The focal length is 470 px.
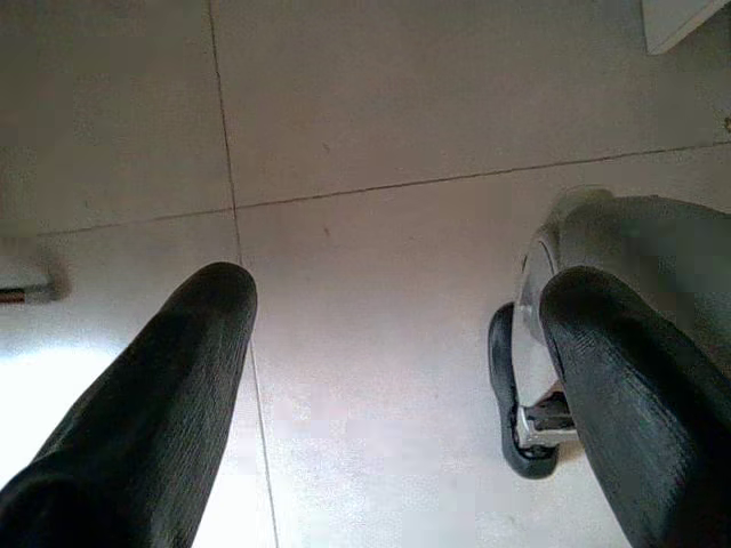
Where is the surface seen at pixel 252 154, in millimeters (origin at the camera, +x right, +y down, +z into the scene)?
(-142, -145, 564)

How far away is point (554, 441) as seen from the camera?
0.486 metres

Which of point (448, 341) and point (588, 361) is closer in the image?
point (588, 361)

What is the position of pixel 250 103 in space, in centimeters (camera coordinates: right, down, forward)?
(-14.5, -20.8, 56.6)

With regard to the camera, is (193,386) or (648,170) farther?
(648,170)

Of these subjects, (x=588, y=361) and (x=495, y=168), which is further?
(x=495, y=168)

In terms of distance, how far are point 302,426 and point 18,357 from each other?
0.379 metres

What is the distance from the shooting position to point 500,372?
1.658 feet

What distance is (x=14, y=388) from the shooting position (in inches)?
23.57

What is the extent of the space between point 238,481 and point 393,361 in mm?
243

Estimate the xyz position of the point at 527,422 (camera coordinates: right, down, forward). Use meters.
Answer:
(0.161, 0.153, 0.475)

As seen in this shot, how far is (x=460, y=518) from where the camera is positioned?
1.752 feet

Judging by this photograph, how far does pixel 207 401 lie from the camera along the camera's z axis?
0.072 m

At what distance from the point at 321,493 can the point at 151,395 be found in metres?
0.552

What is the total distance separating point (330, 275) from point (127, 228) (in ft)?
0.875

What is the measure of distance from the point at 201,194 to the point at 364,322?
0.254 m

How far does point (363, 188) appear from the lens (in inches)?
21.49

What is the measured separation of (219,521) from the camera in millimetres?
570

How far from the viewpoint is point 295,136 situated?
1.832ft

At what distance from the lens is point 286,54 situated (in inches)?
22.11

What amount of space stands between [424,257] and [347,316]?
11.3 cm
